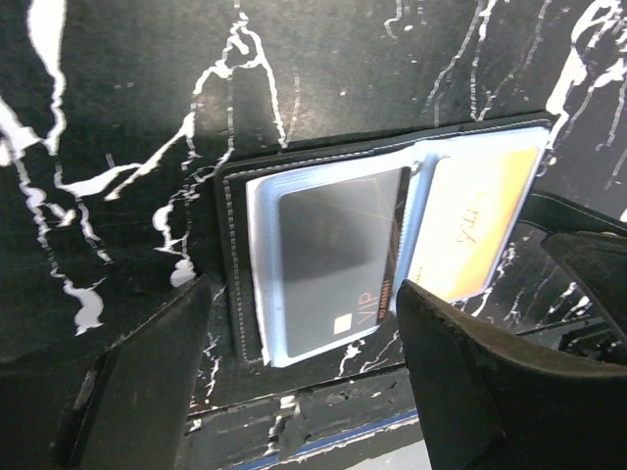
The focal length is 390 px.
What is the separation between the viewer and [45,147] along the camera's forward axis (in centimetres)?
10.2

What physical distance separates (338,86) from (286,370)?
0.478 feet

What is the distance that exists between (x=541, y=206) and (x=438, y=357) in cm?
14.4

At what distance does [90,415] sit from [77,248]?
0.227 feet

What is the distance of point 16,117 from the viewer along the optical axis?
0.096 metres

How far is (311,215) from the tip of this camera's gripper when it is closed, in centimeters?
2.9

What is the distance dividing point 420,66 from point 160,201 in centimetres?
10.1

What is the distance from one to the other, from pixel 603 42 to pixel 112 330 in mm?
219

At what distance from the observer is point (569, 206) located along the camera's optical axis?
0.639 feet

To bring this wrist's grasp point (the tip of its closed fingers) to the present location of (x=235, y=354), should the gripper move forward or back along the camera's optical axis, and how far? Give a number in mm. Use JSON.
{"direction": "forward", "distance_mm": 31}

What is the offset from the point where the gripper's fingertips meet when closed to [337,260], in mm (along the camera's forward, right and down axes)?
(7, 14, -9)

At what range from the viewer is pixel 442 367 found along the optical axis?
0.322 ft

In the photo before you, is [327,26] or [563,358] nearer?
[563,358]

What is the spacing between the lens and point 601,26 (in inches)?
6.29

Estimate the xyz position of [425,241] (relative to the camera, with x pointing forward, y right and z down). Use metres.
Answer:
(0.172, 0.053, 0.002)

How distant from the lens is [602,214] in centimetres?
19.1

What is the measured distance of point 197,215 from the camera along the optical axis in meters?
0.132

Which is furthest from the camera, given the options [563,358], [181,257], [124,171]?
[181,257]

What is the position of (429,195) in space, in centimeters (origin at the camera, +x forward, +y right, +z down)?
(15.8, 5.0, -1.7)

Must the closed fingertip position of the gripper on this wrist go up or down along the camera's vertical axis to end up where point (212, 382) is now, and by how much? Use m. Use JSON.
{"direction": "down", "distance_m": 0.051}

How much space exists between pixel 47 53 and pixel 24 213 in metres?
0.046

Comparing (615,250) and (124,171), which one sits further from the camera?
(615,250)

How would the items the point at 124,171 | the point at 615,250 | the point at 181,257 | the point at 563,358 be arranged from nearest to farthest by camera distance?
1. the point at 563,358
2. the point at 124,171
3. the point at 181,257
4. the point at 615,250

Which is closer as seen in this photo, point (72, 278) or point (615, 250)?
point (72, 278)

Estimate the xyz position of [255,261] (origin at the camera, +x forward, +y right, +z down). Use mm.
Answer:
(144, -19, 9)

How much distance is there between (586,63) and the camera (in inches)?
6.62

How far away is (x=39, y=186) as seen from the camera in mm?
107
